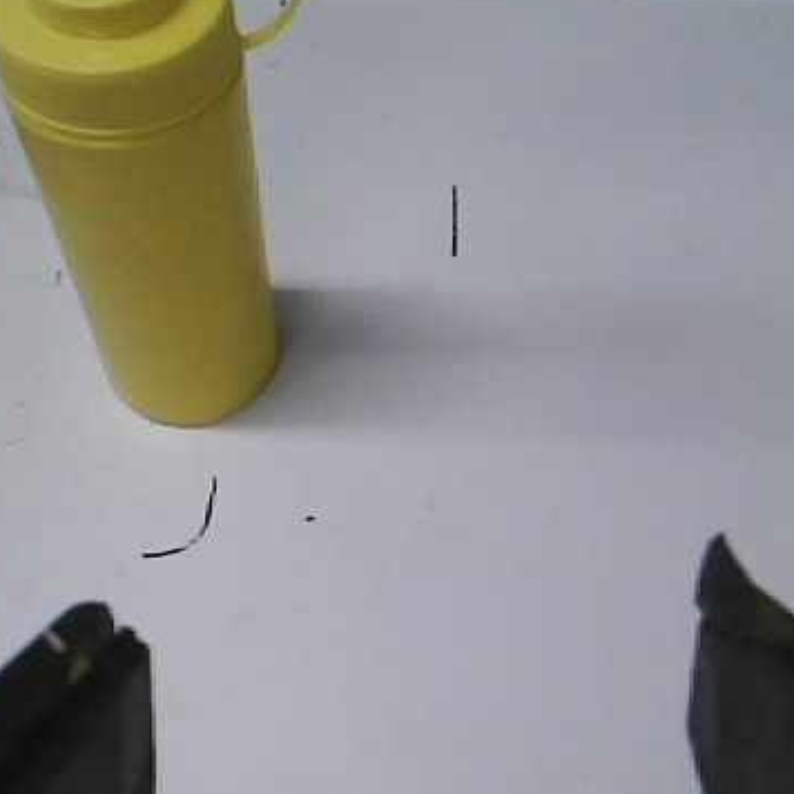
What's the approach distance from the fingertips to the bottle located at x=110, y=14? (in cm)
17.0 centimeters.
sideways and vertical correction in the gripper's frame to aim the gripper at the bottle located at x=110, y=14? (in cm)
Left by 7.0 centimeters / up by 5.9 centimeters.
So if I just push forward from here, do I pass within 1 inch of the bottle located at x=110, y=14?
No.
